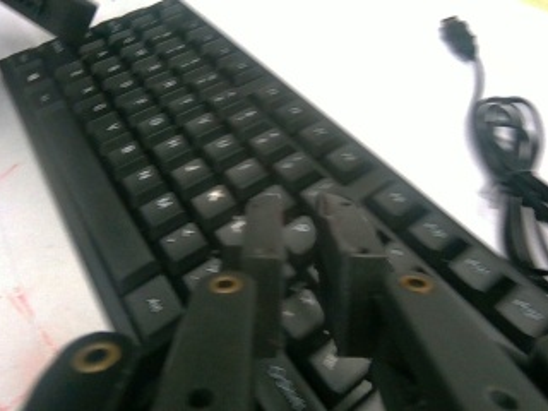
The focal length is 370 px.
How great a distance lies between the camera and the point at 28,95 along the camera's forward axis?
197 millimetres

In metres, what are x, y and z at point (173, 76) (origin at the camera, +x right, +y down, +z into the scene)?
(-0.056, -0.073, 0.207)

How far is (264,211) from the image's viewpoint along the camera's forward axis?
0.096 meters

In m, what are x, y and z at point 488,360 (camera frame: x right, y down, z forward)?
(0.031, 0.022, 0.054)

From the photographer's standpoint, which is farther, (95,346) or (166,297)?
(166,297)

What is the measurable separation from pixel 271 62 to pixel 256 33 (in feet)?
0.122

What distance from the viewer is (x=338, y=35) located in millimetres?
265

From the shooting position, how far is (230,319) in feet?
0.205

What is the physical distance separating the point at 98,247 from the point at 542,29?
327mm

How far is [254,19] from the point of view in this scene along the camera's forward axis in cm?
27.7

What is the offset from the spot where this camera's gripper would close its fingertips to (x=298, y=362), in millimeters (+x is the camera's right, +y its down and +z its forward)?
(2, 43, 4)

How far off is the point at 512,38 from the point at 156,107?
251 millimetres

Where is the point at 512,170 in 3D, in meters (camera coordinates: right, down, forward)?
(0.112, -0.017, 0.176)

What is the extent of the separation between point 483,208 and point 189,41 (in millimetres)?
190

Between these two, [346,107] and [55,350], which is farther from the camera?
[346,107]

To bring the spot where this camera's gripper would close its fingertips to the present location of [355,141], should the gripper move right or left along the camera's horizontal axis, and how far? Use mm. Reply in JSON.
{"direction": "right", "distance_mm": 31}

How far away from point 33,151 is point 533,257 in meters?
0.245

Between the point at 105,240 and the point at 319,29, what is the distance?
0.698 feet

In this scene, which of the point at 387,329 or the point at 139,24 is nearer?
the point at 387,329

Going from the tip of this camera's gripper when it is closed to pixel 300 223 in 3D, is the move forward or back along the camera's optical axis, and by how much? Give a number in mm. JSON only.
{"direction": "forward", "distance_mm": 27}

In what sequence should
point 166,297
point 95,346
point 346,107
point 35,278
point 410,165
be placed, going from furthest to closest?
point 346,107
point 410,165
point 35,278
point 166,297
point 95,346

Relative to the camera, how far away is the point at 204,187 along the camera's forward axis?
6.17 inches

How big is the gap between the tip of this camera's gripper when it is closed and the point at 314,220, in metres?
0.035

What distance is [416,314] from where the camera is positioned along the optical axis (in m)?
0.063

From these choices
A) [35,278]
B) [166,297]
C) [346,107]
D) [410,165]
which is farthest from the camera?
[346,107]

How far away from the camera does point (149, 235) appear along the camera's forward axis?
0.476ft

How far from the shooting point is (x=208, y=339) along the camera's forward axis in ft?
0.190
